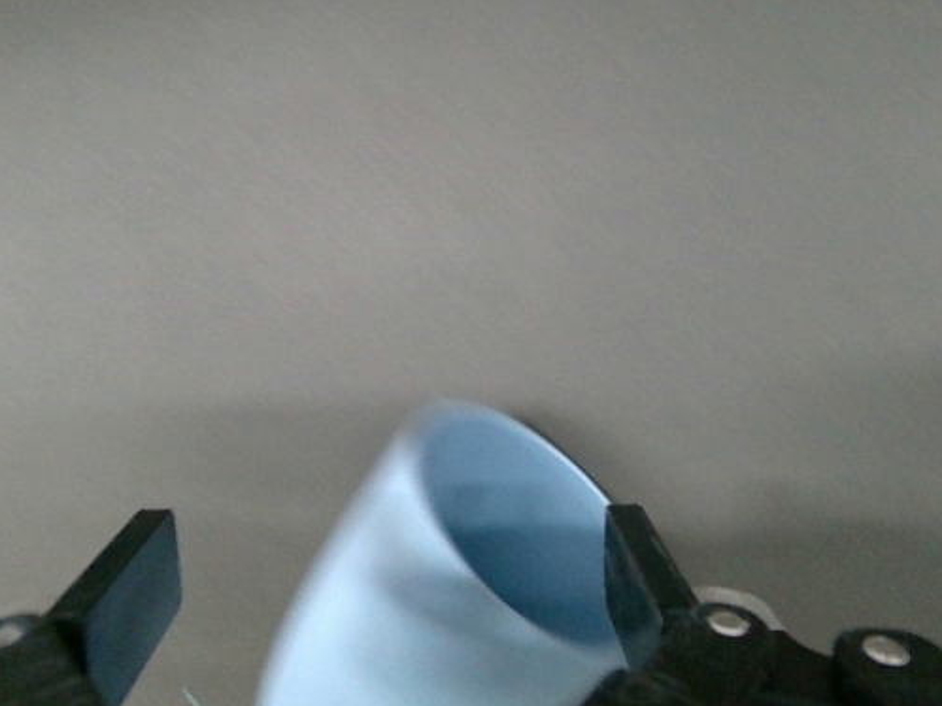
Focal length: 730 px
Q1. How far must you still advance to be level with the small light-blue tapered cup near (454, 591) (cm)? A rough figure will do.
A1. About 1 cm.

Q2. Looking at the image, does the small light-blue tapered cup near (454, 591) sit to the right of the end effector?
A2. Yes.

